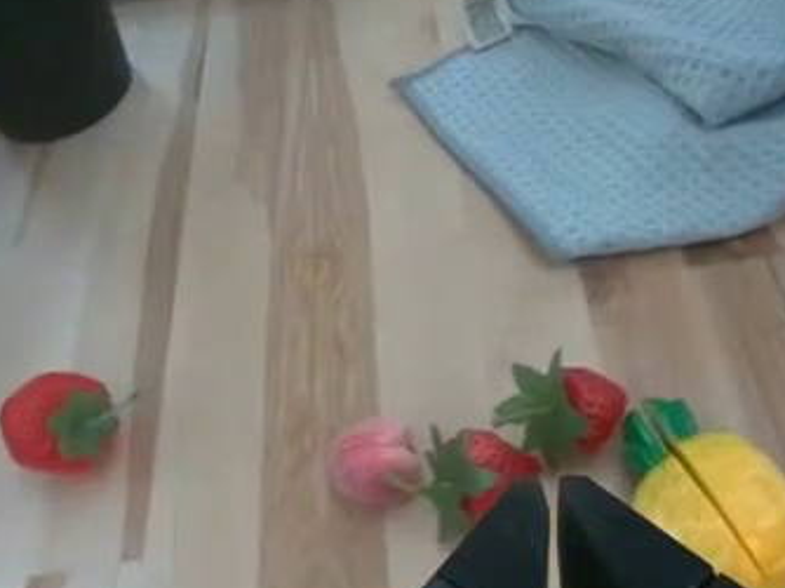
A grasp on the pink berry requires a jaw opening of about 3 centimetres.
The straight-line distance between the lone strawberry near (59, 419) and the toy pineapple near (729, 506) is 23 centimetres.
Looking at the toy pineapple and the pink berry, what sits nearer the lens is the toy pineapple.
